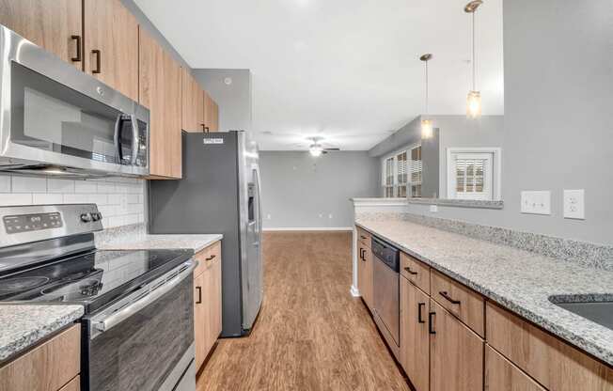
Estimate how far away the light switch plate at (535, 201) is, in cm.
132.2
